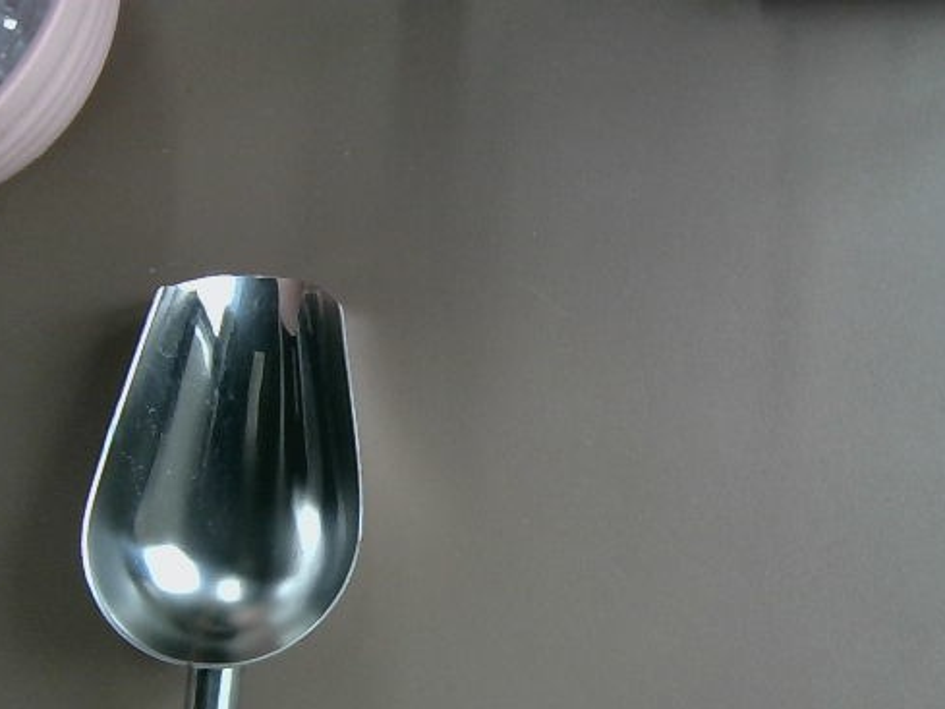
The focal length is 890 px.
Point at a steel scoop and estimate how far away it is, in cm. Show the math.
Position in the image: (225, 493)
Endpoints: (83, 560), (313, 627)
Size in pixels = sqrt((313 - 83)^2 + (627 - 560)^2) = 240 px
Actual size: about 8.5 cm
Distance from the camera = focal length * actual size / size in pixels = 890 * 8.5 / 240 = 31.5 cm
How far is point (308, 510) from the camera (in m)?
0.337
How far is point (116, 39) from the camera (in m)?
0.355
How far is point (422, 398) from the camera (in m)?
0.357
